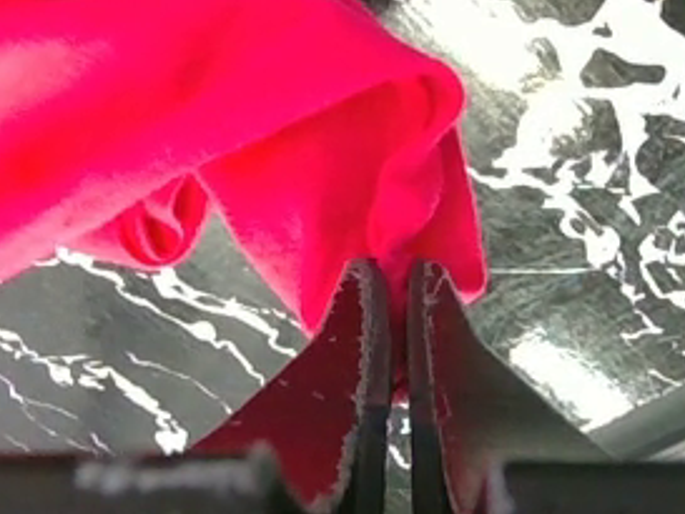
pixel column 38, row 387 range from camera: 312 mm.
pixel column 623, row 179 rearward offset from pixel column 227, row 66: 55 mm.
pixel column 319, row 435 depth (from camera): 87 mm.
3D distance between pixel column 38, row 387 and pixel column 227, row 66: 178 mm.
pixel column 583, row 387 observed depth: 273 mm.
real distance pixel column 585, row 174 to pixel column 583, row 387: 76 mm.
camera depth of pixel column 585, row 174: 222 mm.
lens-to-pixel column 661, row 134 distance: 210 mm.
